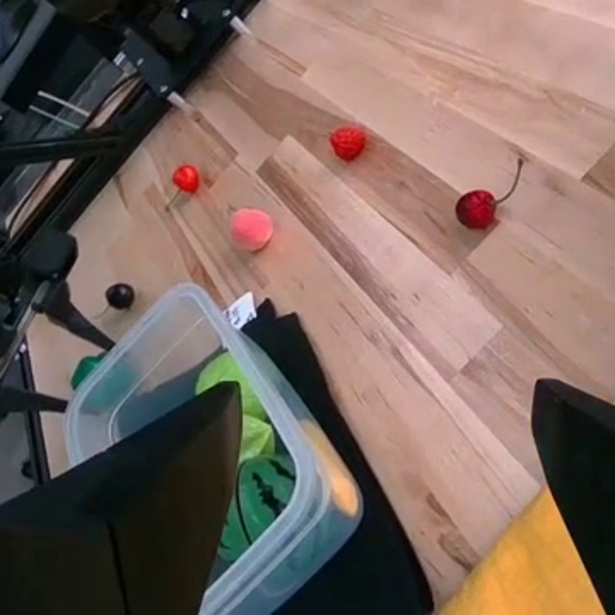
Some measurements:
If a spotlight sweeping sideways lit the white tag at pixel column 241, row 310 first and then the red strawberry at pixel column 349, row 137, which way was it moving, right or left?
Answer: right
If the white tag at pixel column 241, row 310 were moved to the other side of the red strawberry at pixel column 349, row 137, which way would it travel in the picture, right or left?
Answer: right
